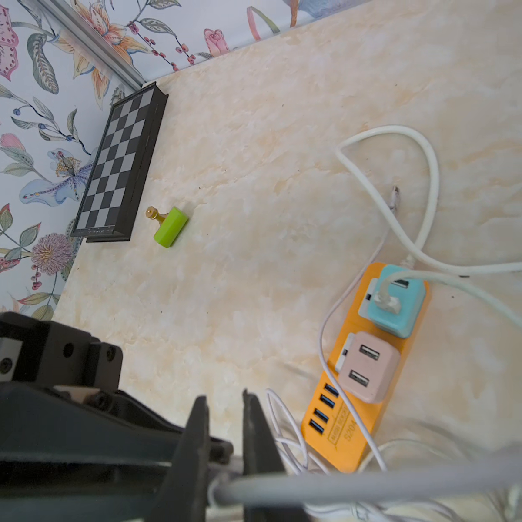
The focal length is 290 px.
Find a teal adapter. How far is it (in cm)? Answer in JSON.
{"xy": [395, 319], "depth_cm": 20.1}
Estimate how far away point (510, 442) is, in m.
0.202
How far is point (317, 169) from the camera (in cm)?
35.8
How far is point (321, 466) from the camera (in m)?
0.263
